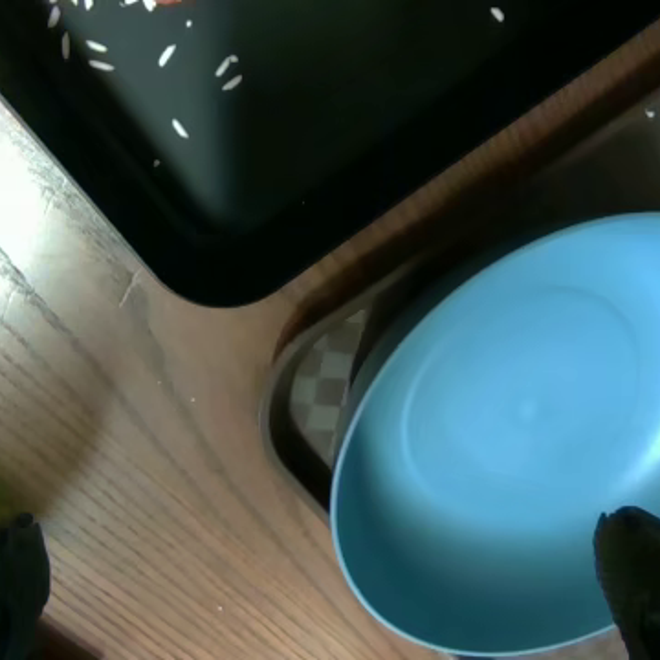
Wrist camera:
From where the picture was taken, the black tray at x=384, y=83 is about 7.9 inches away.
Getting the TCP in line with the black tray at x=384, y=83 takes 0.9 inches right and 2.3 inches up.
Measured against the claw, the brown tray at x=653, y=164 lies right.
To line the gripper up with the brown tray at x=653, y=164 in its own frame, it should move 5.3 inches right and 1.1 inches up.
